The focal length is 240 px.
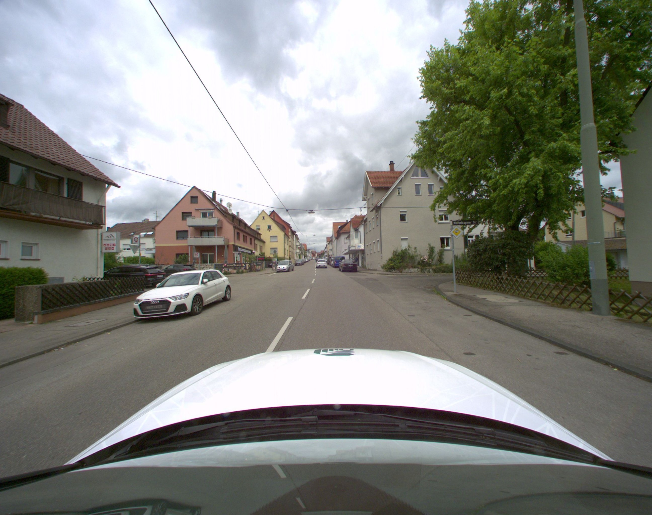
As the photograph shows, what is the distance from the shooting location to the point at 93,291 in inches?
364

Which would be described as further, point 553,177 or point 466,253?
point 466,253

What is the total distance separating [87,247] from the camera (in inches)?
492

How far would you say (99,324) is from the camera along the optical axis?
7.17 m

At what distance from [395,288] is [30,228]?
53.4ft

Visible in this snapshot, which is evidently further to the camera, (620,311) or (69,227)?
(69,227)

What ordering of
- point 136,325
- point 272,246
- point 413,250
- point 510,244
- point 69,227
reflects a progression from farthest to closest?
point 272,246
point 413,250
point 69,227
point 510,244
point 136,325

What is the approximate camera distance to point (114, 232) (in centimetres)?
1317

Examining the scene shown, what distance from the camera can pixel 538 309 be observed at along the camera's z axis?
21.3ft

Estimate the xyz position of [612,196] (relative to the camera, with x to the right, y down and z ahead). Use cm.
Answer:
(1099, -231, 952)

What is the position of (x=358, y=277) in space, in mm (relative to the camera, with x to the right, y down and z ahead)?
(2285, 1714, 19936)

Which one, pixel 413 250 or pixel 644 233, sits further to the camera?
pixel 413 250

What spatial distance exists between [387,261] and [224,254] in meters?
24.5

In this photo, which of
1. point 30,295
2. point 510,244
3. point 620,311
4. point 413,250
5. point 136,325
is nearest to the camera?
point 620,311

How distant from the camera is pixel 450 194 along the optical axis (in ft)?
44.2

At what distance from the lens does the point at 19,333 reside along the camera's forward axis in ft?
21.2

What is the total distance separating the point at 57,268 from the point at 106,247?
7.34 ft

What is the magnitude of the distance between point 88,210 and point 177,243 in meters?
27.2

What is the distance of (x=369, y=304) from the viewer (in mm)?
8271

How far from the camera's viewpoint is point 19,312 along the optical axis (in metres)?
7.53

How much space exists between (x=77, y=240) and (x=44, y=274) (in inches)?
153

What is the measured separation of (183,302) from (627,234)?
56.5ft

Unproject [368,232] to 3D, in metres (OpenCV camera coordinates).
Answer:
(5.13, -3.11, 33.10)
